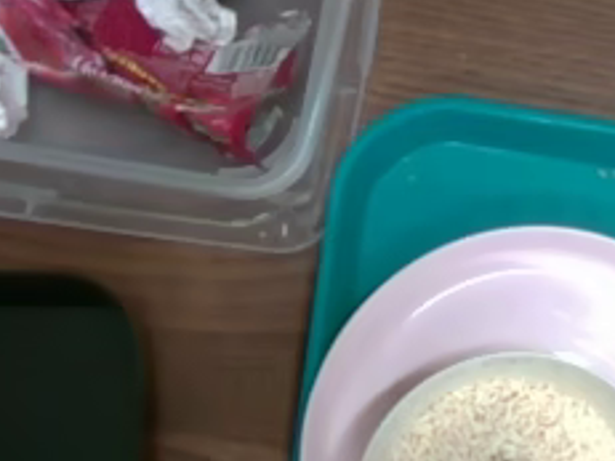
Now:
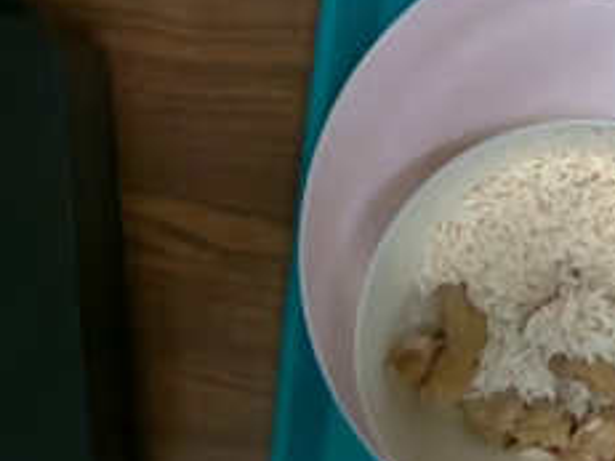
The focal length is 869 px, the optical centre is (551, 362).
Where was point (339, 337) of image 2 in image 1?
out of view
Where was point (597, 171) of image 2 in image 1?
[516, 390]
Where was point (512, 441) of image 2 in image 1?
out of view
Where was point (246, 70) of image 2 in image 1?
[255, 336]
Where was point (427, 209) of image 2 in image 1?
[397, 424]
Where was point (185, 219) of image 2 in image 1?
[203, 448]
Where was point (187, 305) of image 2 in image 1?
out of view
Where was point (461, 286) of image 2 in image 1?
out of view
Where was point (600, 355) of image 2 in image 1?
out of view
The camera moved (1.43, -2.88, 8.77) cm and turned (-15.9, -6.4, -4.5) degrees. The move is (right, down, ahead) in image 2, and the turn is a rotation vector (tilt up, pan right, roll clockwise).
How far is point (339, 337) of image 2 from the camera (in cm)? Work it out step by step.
In image 1: out of view, so can't triangulate
Estimated depth ~ 25.4 cm
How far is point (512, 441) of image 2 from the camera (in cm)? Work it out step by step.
In image 1: out of view, so can't triangulate
Estimated depth ~ 26.9 cm
